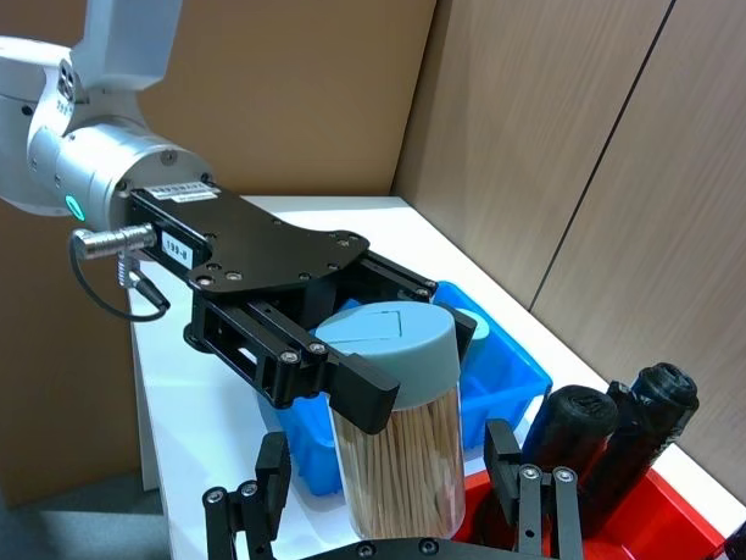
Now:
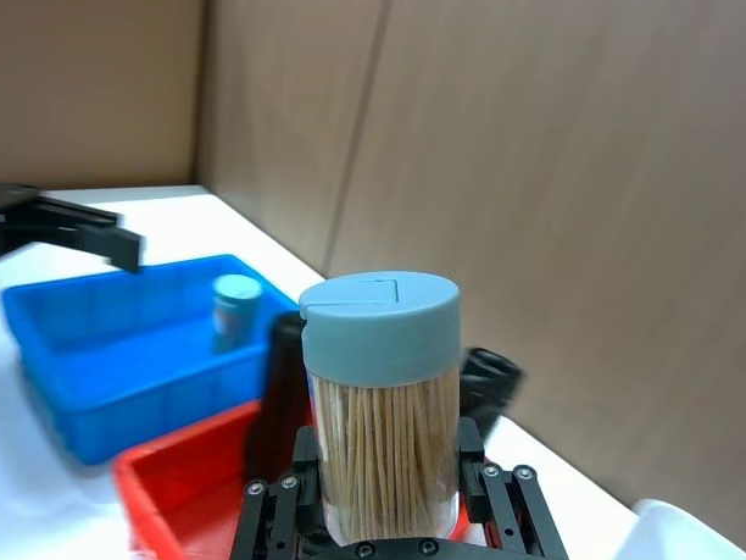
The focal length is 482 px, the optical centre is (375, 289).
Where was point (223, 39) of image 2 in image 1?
[449, 54]
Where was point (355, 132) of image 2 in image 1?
[598, 160]
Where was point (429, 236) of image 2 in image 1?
[684, 289]
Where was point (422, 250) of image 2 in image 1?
[670, 305]
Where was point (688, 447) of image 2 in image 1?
out of view
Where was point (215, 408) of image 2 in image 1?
hidden
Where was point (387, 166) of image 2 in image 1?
[635, 202]
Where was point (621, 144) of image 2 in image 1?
out of view
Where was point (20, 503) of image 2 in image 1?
hidden
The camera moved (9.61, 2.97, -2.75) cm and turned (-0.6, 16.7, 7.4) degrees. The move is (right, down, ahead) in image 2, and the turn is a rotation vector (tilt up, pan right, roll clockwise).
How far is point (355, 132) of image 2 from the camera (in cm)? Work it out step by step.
Same point in image 1: (598, 160)
Lens distortion: small
With the camera's turn undone = (598, 160) rotated by (0.6, -16.7, -7.4) degrees = (428, 148)
Parallax in x = 428 - 355 = 73 px
Pixels from centre = 428 - 375 = 53 px
Depth = (focal length * move right - pixels from centre * move ahead) / parallax = (482 * 9.61 - 53 * (-2.75)) / 73 = (4632.02 - (-145.75)) / 73 = 4777.77 / 73 = 65.4 cm
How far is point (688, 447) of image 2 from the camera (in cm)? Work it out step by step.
Same point in image 1: out of view, so can't triangulate
Depth ≈ 44.2 cm
